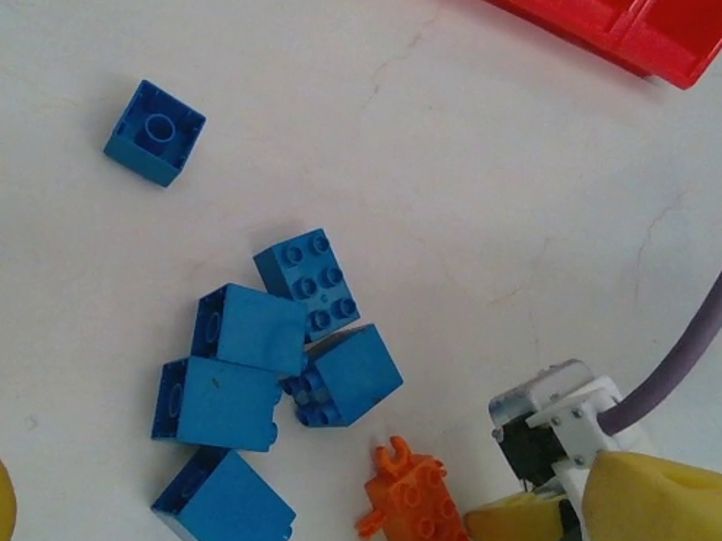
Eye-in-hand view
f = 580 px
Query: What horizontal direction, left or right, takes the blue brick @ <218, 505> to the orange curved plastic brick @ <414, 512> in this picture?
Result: right
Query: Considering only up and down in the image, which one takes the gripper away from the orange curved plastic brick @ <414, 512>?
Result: up
